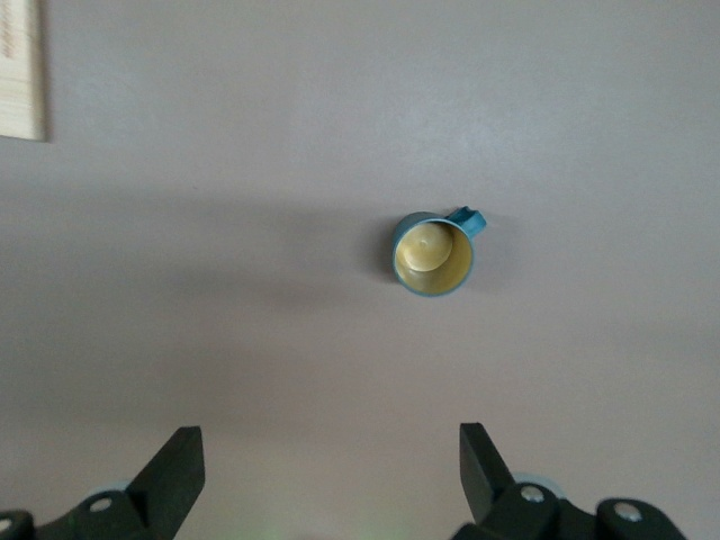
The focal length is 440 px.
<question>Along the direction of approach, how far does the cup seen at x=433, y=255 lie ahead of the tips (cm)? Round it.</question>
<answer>38 cm.</answer>
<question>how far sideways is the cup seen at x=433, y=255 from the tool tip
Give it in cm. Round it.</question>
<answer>Right 10 cm.</answer>
